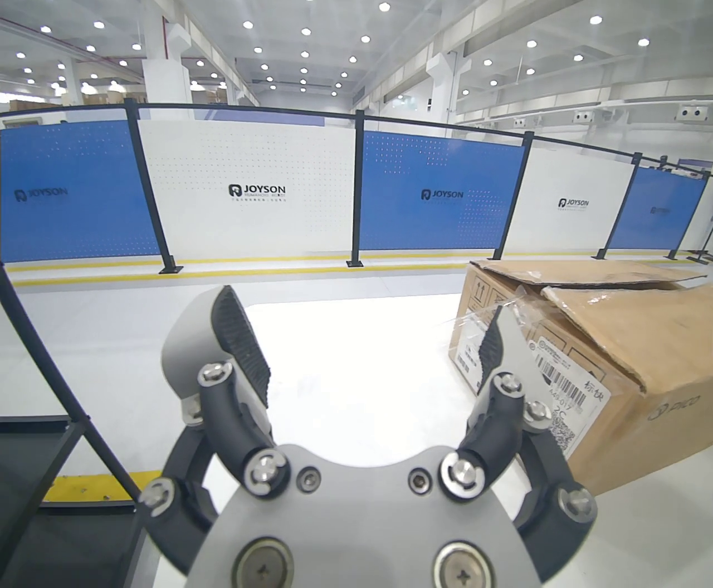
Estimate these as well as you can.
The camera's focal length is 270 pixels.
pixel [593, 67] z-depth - 467.5 cm
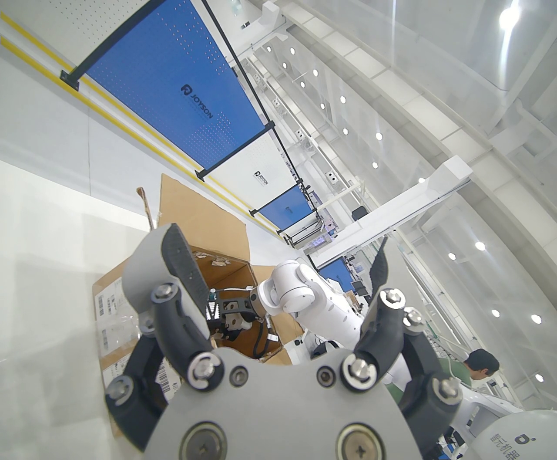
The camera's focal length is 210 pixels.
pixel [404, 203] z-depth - 490.7 cm
